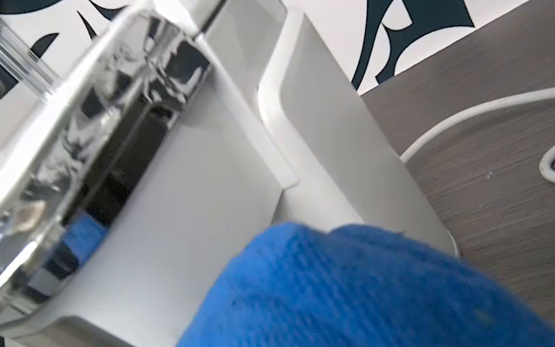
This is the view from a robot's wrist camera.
- point (x=155, y=107) camera depth (m): 0.13
- camera range gap point (x=243, y=195) over point (x=24, y=246) (m): 0.05
- point (x=515, y=237) depth (from camera) (m): 0.27
- depth of point (x=81, y=211) (m): 0.11
- point (x=45, y=257) z distance from camera (m): 0.10
- direct distance point (x=243, y=195)–point (x=155, y=107) (m): 0.04
